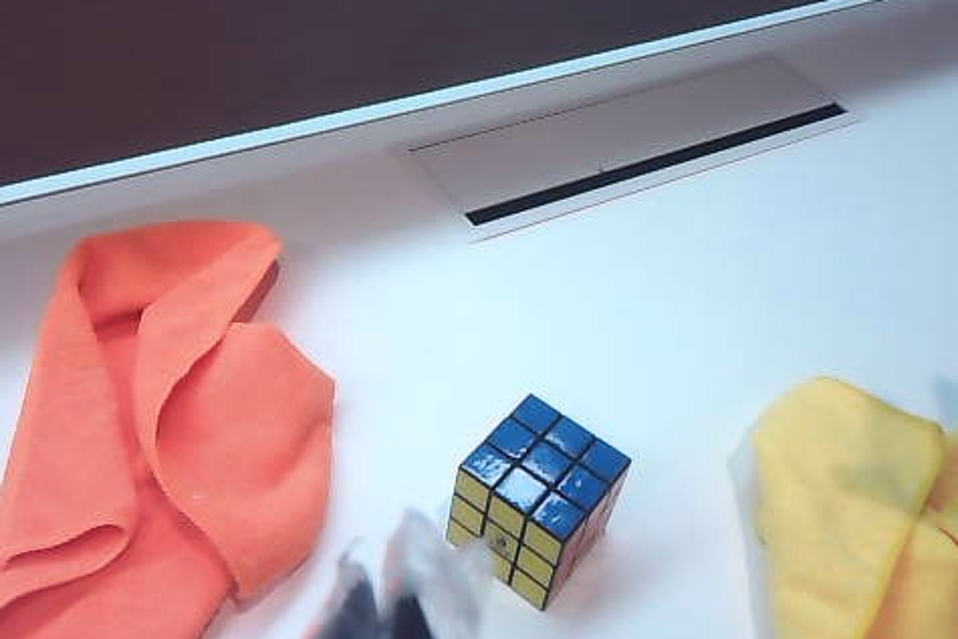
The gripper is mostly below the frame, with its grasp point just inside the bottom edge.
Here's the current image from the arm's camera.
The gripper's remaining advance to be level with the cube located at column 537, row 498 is 22.9 cm.
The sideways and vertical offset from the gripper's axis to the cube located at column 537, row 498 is 3.6 cm right and 20.2 cm down.
